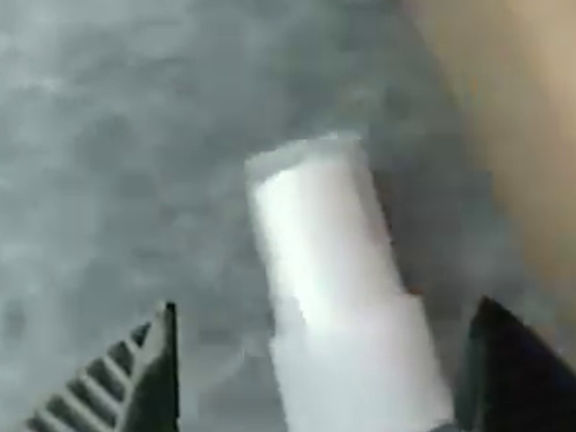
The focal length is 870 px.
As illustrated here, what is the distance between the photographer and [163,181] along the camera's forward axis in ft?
0.449

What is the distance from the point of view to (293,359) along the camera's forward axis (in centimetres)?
12.1

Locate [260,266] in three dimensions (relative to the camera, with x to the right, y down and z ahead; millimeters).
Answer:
(-4, 8, 134)

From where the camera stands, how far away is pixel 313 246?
0.399 ft

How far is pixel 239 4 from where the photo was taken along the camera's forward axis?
0.138m

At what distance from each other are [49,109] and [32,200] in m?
0.015

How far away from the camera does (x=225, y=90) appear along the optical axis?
13.7 centimetres

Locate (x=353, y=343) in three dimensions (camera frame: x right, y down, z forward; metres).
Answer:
(0.009, 0.017, 0.117)

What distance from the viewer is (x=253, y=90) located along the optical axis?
5.39 inches

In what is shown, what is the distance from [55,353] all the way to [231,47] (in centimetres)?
5.5

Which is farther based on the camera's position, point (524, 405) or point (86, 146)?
point (86, 146)

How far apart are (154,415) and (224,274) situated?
0.096 ft

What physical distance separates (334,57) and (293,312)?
0.136ft

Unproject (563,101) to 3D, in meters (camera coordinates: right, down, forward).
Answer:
(0.027, -0.011, 0.087)

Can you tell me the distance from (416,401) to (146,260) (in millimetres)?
47

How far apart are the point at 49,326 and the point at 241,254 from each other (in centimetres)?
3.2

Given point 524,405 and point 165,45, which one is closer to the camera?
point 524,405

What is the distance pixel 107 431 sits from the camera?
0.102 m

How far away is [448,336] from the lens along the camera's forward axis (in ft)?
0.430

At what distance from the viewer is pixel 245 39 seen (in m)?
0.138

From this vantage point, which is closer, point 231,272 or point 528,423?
point 528,423
